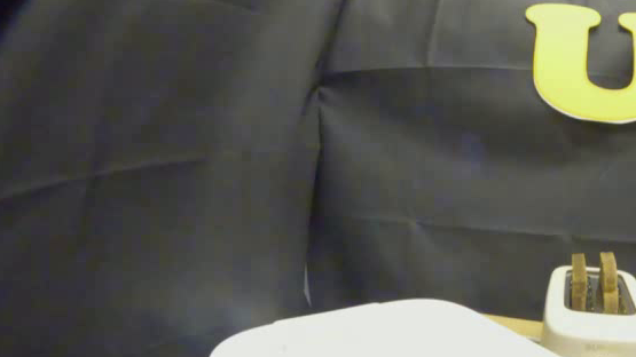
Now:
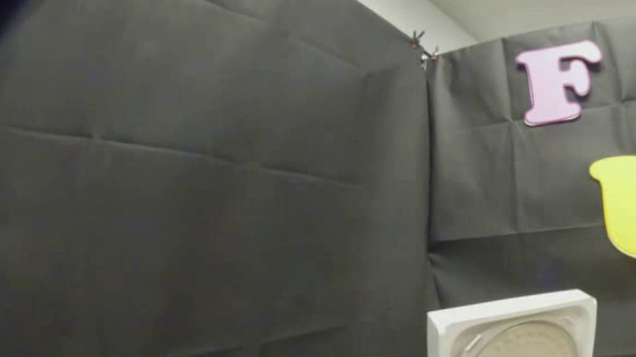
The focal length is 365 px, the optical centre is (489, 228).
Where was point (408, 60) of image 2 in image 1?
out of view
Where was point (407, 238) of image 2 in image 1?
[293, 65]
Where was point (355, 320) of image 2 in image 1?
[210, 161]
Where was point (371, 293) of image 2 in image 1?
[236, 130]
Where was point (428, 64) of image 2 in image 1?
out of view
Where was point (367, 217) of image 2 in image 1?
[250, 44]
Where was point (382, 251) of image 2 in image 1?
[260, 83]
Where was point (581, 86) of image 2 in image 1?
out of view
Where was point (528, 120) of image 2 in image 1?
out of view
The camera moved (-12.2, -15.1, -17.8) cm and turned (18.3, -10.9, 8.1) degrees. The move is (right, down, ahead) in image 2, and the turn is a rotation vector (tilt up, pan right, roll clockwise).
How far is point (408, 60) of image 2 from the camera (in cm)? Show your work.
Match in image 1: out of view, so can't triangulate
Estimated depth ≈ 134.1 cm
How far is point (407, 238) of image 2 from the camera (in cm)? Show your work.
Match in image 1: (293, 65)
Lens distortion: too large to triangulate
Estimated depth ≈ 116.4 cm
